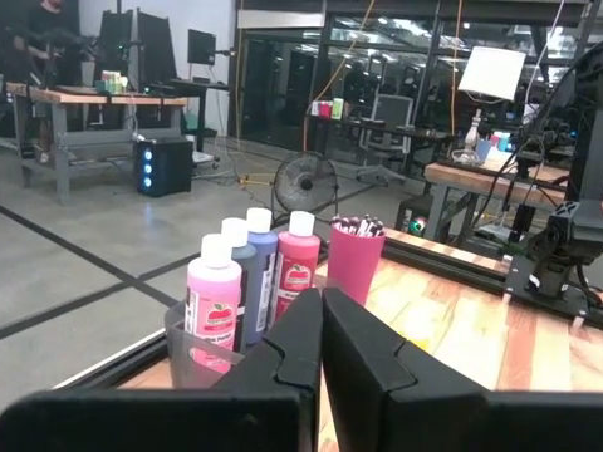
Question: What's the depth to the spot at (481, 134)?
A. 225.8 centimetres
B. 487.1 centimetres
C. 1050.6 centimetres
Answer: A.

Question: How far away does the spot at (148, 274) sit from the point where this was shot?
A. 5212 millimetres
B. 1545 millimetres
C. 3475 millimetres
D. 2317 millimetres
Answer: D.

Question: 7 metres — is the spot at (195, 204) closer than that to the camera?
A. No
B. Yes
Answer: B.

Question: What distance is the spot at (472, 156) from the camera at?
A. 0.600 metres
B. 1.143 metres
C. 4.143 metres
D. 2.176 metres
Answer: D.

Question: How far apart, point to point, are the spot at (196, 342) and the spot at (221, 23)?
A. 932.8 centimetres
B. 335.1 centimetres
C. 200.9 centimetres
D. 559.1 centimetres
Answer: D.

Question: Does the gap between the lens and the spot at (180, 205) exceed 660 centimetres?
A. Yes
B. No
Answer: B.

